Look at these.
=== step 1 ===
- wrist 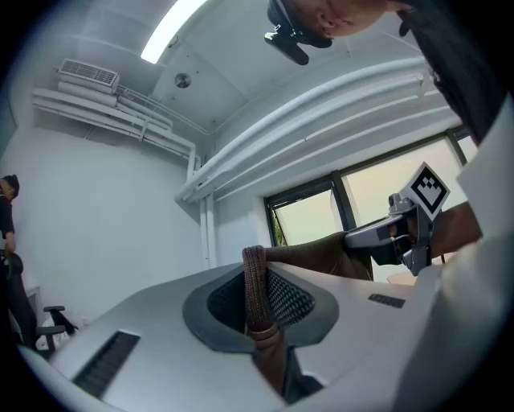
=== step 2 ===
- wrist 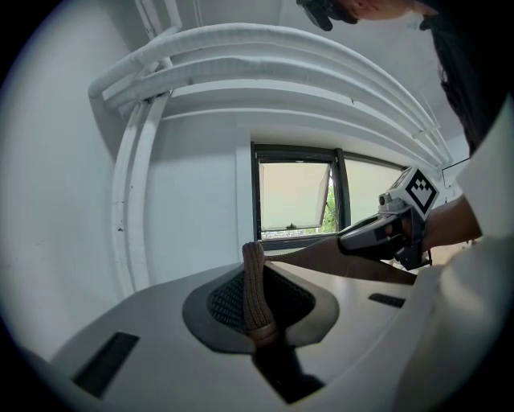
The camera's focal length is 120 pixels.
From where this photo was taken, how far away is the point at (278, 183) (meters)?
Maybe 1.24 m.
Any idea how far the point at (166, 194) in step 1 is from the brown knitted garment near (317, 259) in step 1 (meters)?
Best guess: 2.12 m.
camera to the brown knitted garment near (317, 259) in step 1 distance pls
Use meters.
0.14 m.
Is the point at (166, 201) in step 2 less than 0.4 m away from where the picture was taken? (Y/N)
N.
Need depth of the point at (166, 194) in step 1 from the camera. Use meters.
The depth is 1.63 m.
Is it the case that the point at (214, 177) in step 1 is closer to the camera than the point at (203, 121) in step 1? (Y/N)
Y.
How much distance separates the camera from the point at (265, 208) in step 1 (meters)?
1.64 m from the camera.
